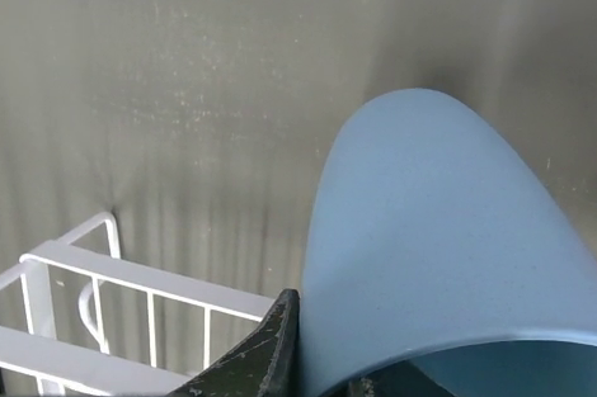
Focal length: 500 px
Q: Quick check: is the hand left or right of the blue cup at column 449, row 266 in the frame?
A: Left.
Q: For the gripper to line itself up with the dish rack at column 61, row 367, does it need to move left or right?
A: Left.
Q: In this wrist-camera image, is the blue cup at column 449, row 266 closer to the camera than the dish rack at column 61, row 367 or farther from it?
A: Closer.
Q: Regarding the picture, is the blue cup at column 449, row 266 down or up from the dish rack at column 61, row 367?
A: Up.
